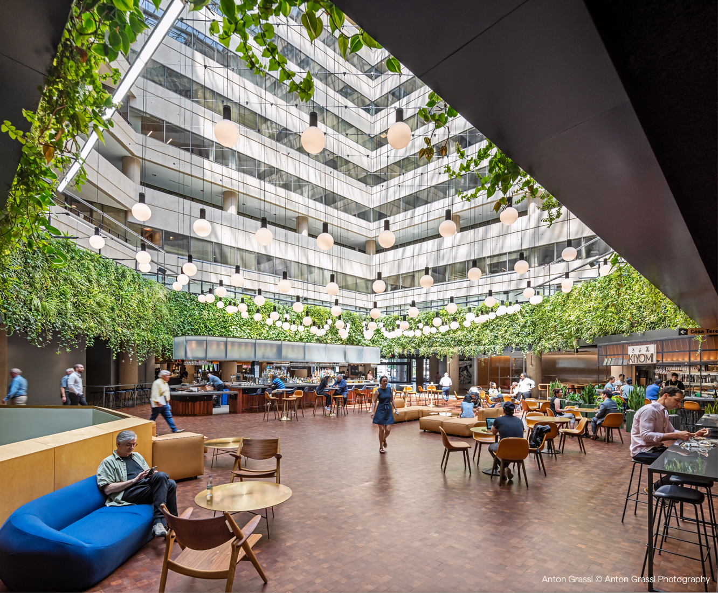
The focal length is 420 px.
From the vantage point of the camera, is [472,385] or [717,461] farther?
[472,385]

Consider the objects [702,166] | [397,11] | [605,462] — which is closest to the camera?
[397,11]

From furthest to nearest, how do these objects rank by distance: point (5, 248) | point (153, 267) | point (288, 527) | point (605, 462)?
point (153, 267) → point (605, 462) → point (288, 527) → point (5, 248)

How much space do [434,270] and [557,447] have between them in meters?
16.0

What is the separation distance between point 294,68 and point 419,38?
25.6 metres

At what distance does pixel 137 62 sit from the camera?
6.41 meters

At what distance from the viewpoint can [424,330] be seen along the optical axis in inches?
642

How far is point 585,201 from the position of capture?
289cm

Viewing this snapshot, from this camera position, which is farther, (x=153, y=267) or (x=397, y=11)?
(x=153, y=267)

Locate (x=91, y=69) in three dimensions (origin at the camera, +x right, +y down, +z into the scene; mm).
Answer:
(-1756, -1488, 2762)

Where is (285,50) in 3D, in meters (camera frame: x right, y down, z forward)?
(-3.93, -13.15, 22.48)

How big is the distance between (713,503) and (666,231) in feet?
14.6

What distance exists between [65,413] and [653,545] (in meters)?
7.35

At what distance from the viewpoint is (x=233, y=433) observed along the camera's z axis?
10477 mm

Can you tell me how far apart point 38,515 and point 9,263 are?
7941mm

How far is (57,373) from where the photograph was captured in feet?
42.4

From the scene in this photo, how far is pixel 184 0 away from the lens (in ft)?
11.1

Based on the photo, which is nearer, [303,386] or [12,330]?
[12,330]

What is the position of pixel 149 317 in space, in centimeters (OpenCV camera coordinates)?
(-764, 76, 1532)

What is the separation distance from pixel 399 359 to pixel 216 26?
85.1 feet

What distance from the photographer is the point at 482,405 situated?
16844mm

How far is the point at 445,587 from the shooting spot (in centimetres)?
336

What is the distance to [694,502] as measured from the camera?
360 cm
